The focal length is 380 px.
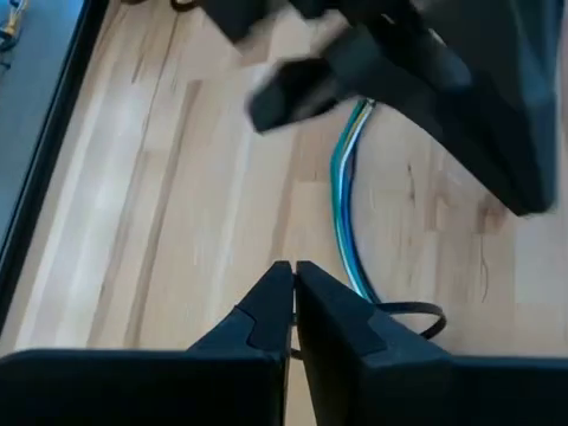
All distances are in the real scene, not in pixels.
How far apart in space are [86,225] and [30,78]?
275.1 cm

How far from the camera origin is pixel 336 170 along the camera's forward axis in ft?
0.865

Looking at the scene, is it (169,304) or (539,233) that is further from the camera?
(169,304)

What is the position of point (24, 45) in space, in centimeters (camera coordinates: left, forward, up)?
(192.0, 268.1, 123.9)

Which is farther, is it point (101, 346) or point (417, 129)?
point (101, 346)

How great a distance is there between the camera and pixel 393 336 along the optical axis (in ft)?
0.216

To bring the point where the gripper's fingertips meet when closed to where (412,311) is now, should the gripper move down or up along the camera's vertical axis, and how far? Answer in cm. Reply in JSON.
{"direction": "down", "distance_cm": 3.4}

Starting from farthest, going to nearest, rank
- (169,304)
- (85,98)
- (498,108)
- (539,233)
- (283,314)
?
(85,98) > (169,304) > (539,233) > (498,108) > (283,314)

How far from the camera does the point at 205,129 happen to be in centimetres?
33.5

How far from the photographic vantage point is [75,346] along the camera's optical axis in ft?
1.056

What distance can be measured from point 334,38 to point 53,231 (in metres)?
0.368

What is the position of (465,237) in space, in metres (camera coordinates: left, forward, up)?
(-0.098, 0.216, -0.013)

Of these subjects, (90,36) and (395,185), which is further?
(90,36)

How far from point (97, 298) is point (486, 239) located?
0.998 feet

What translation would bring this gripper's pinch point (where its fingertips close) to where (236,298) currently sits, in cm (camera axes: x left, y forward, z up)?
(3.6, 15.7, -4.0)

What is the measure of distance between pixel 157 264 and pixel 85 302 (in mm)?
88

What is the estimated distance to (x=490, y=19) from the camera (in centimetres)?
11.4

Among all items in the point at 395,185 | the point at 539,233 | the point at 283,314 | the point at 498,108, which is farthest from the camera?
the point at 395,185

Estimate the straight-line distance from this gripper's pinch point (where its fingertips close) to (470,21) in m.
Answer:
0.092

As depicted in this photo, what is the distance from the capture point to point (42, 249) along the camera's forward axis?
0.390 meters

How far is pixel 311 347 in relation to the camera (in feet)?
0.270

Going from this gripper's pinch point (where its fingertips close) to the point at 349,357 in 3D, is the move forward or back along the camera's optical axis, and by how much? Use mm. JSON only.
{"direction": "back", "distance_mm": 50}

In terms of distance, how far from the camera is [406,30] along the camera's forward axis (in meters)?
0.144

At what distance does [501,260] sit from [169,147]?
275 millimetres

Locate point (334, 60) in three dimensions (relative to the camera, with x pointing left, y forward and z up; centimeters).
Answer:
(-1.9, 15.3, 6.0)

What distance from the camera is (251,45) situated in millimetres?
342

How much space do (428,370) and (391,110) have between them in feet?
0.796
